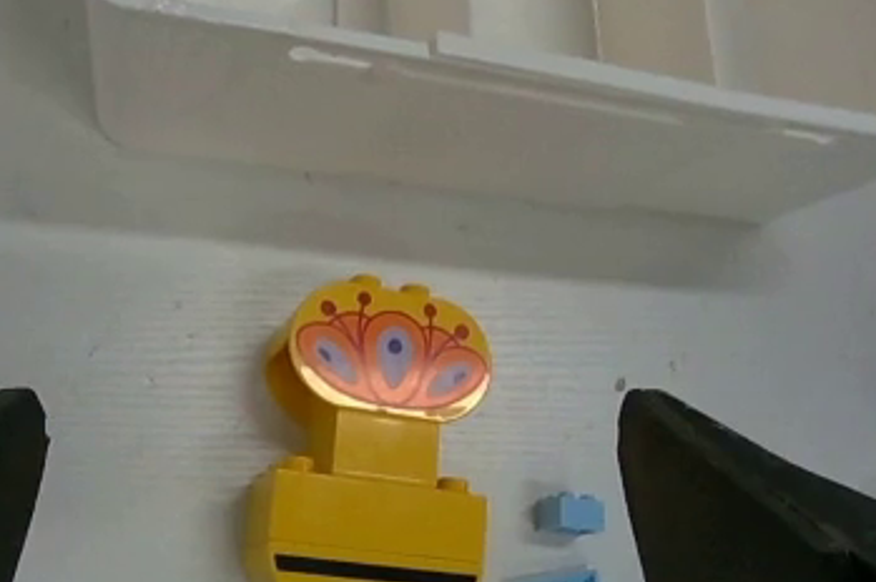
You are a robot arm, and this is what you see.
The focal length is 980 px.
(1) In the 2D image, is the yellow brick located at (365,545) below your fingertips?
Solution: Yes.
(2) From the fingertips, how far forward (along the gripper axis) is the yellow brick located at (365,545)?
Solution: The yellow brick located at (365,545): 36 millimeters.
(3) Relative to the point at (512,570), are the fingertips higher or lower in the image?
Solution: The fingertips are higher in the image.
